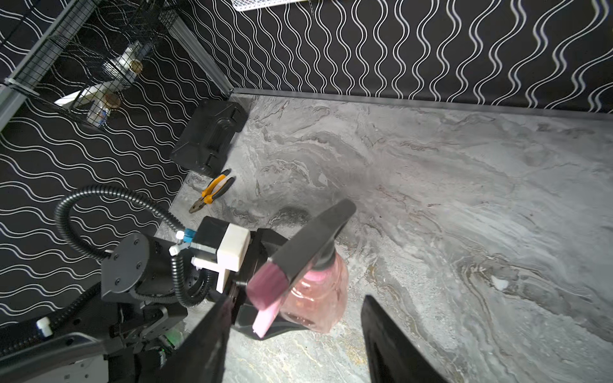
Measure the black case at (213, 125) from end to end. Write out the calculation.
Physical span ≈ 23.1 cm
Edges: (192, 170), (225, 101)
Span in the image = √((225 − 192)² + (170 − 101)²) = 76 px
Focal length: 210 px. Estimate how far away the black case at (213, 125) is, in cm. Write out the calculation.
Distance from the camera = focal length × physical span ÷ span in the image = 210 × 23.1 ÷ 76 = 63.8 cm
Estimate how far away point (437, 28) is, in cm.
39.2
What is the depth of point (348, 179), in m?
0.507
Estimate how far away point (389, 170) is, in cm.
47.8
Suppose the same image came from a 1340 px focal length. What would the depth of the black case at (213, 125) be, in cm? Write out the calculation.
Distance from the camera = focal length × physical span ÷ span in the image = 1340 × 23.1 ÷ 76 = 407.3 cm
